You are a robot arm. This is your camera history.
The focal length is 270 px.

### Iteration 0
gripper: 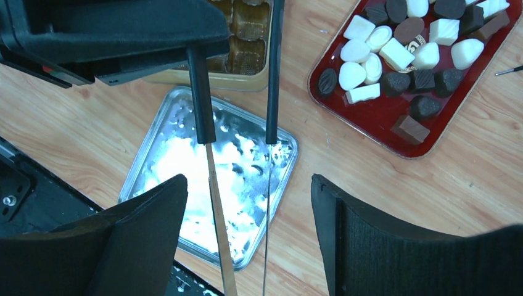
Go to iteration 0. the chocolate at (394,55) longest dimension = 3.7 centimetres

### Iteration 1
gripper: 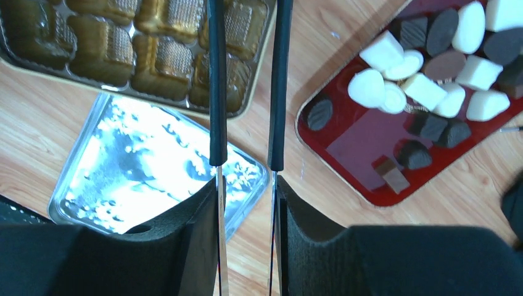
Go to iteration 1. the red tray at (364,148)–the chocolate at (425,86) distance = 8.2 centimetres
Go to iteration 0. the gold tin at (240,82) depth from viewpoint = 30.0 centimetres
